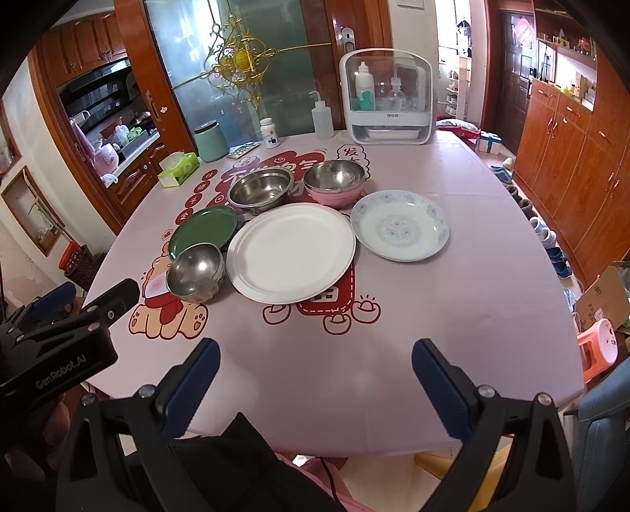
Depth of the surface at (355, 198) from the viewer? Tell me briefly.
From the lens, the surface at (355, 198) is about 17.5 inches away.
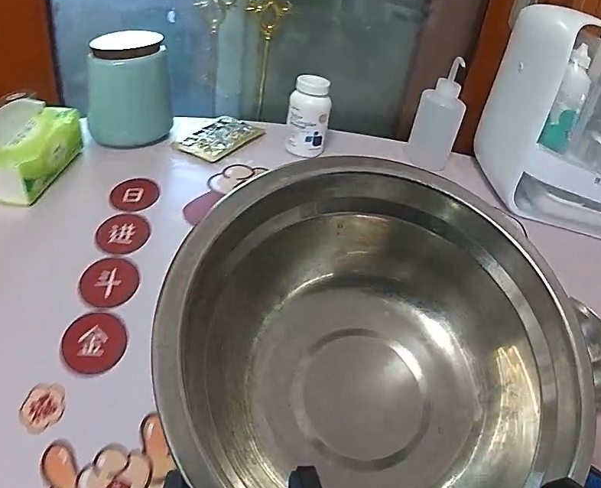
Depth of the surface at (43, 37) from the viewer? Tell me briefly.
From the lens, the surface at (43, 37) is about 21.9 inches away.
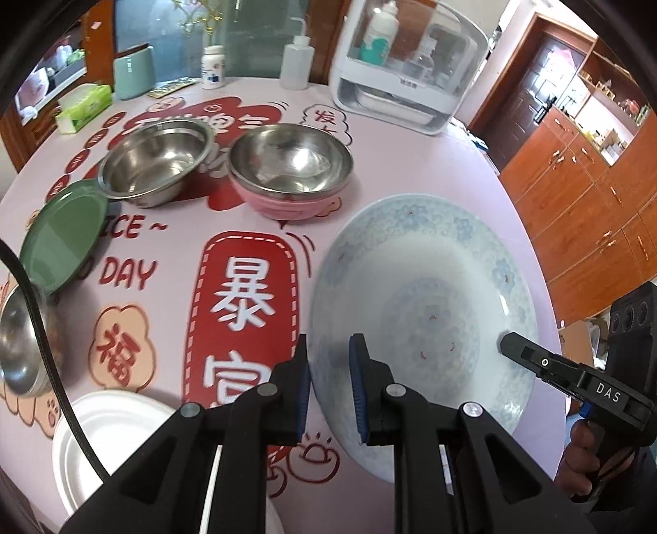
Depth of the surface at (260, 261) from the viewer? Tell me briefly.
From the lens, the surface at (260, 261) is about 9.1 inches away.
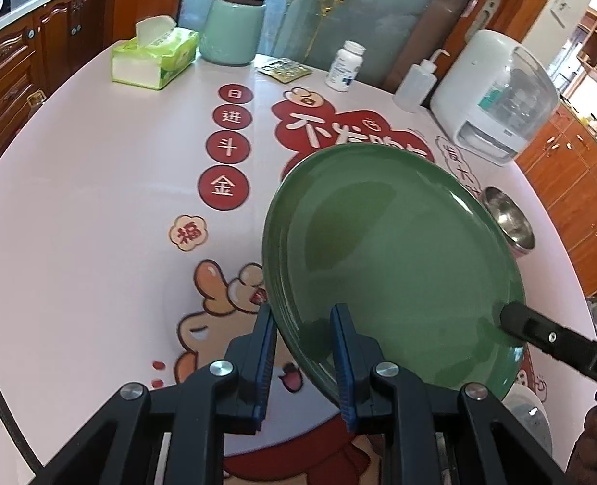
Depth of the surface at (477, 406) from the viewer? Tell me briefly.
From the lens, the surface at (477, 406) is about 2.3 inches away.
